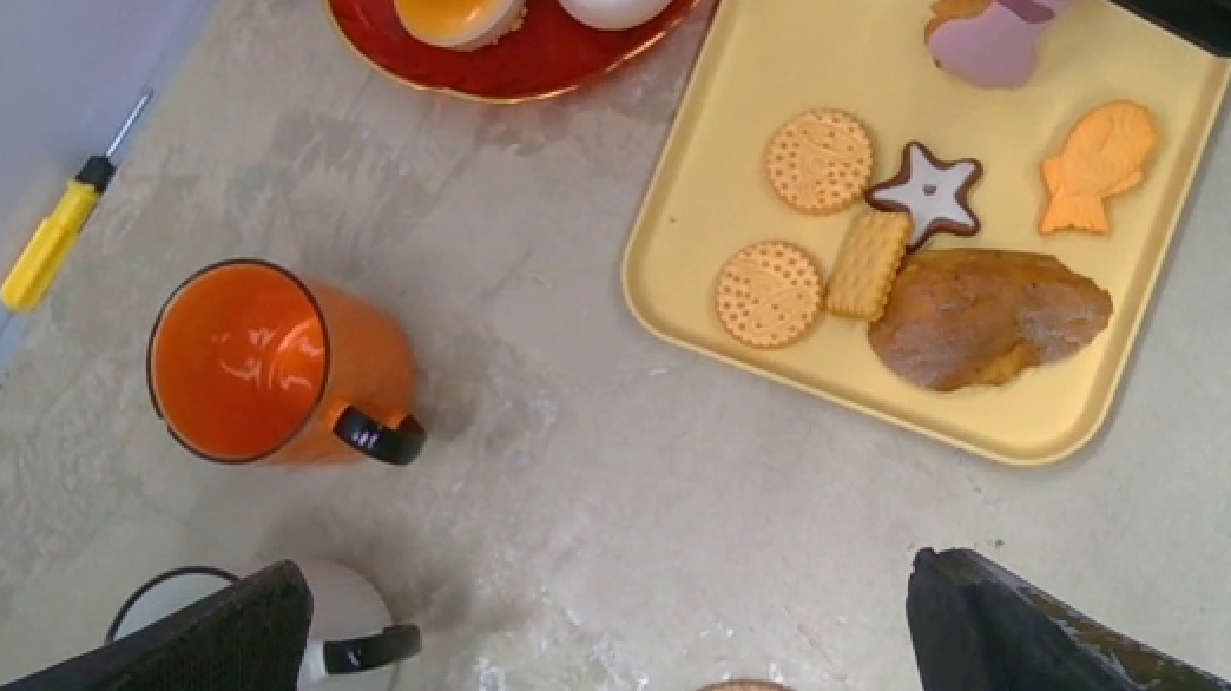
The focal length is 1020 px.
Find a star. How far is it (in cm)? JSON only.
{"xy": [923, 194], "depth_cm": 44.5}
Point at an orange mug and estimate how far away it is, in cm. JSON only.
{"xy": [277, 357], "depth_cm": 47.9}
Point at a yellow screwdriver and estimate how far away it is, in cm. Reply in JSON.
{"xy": [34, 270], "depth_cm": 55.5}
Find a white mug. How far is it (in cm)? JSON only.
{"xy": [359, 647], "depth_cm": 40.1}
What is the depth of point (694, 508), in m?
0.463
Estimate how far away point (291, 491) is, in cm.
50.8
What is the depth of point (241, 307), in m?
0.447
